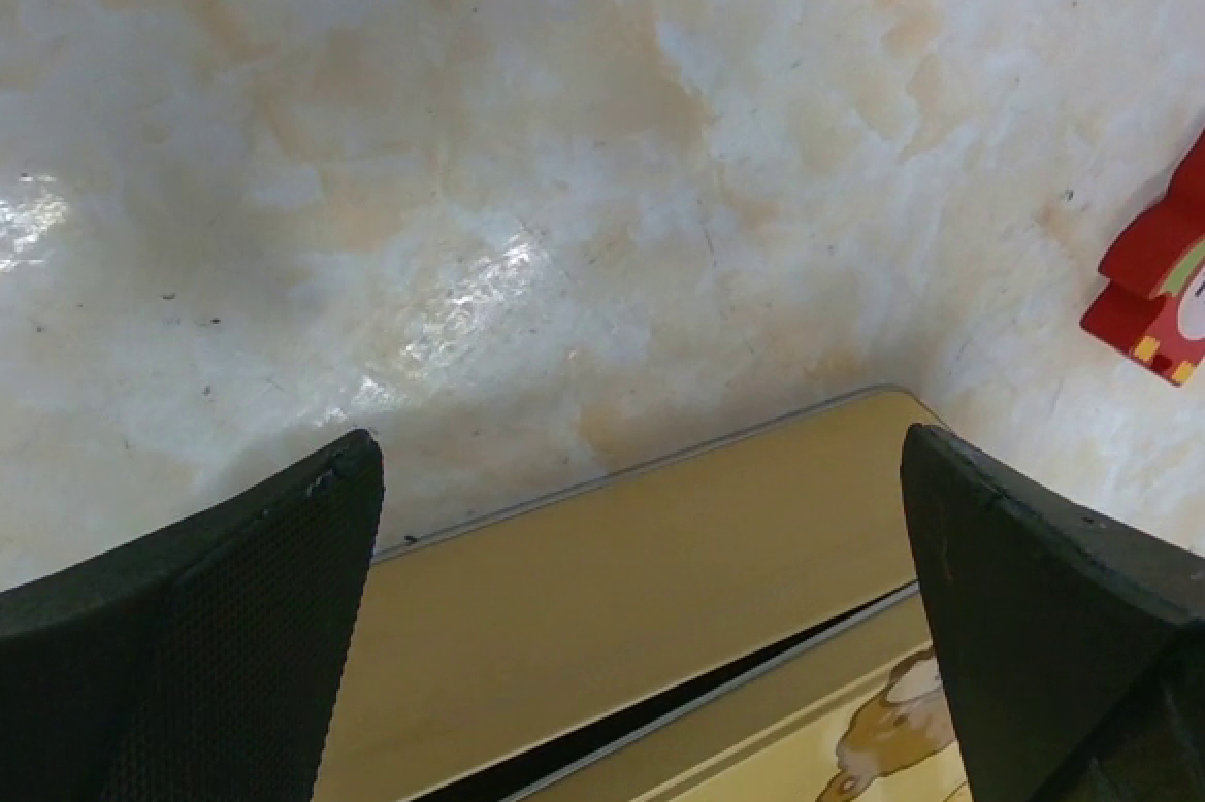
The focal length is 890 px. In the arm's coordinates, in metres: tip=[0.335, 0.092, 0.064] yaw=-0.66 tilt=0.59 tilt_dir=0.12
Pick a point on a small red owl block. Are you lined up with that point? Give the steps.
Small red owl block: pixel (1195, 256)
Where the gripper would land: (542, 333)
Error right in the picture ≈ 0.178 m
Error up in the picture ≈ -0.005 m, after correcting for the viewing angle (in raw pixels, the point is above the landing spot)
Picture right, in the arm's axes = (cos(yaw), sin(yaw)) = (cos(-0.66), sin(-0.66)) = (0.790, -0.613)
Picture up, in the arm's axes = (-sin(yaw), cos(yaw)) = (0.613, 0.790)
Move = error right × picture right + error up × picture up = 0.178 × (0.790, -0.613) + (-0.005) × (0.613, 0.790) = (0.138, -0.113) m
Target = tip + move = (0.335, 0.092) + (0.138, -0.113) = (0.473, -0.021) m
Length of the move = √(0.138² + (-0.113)²) = 0.178 m
Lined up (within 0.02 m)? 0.178 ≥ 0.02, so no
